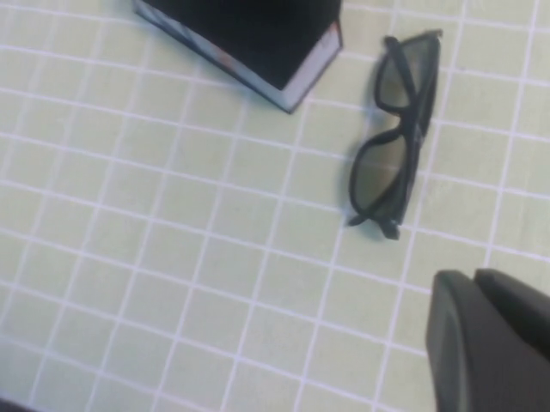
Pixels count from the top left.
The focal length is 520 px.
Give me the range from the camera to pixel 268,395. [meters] 0.367
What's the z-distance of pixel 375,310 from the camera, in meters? 0.364
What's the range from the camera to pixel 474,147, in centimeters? 37.4
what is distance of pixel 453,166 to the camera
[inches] 14.8
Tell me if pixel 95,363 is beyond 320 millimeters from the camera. Yes
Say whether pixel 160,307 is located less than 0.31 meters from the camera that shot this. No
